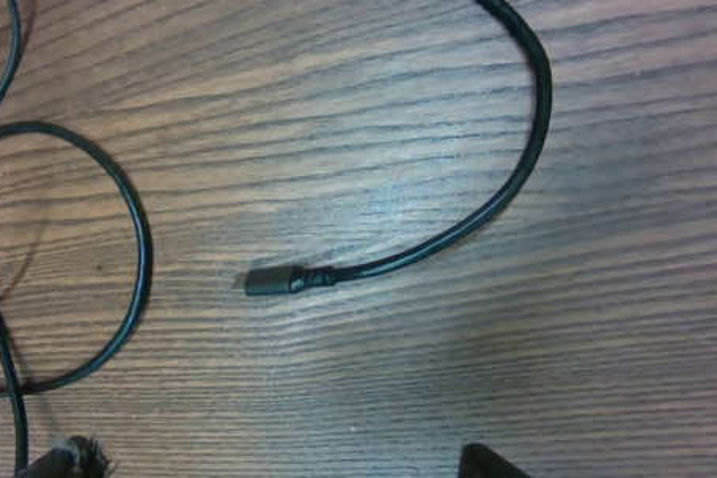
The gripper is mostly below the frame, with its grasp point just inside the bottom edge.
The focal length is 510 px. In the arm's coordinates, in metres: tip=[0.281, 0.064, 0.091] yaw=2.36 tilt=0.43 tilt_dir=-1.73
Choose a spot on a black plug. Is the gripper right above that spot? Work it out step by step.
Black plug: at (268, 283)
Where the gripper would land: (357, 351)
Error right in the image: about -0.035 m
Error up in the image: about 0.026 m
Image right, in the arm's axes = (cos(yaw), sin(yaw)) = (cos(2.36), sin(2.36)) = (-0.710, 0.704)
Image up, in the arm's axes = (-sin(yaw), cos(yaw)) = (-0.704, -0.710)
Move = error right * image right + error up * image up = -0.035 * (-0.710, 0.704) + 0.026 * (-0.704, -0.710) = (0.007, -0.043) m
Goal = tip + move = (0.281, 0.064) + (0.007, -0.043) = (0.288, 0.021) m
Distance to move = sqrt(0.007^2 + (-0.043)^2) = 0.044 m
Lined up (within 0.02 m)? 0.044 >= 0.02, so no
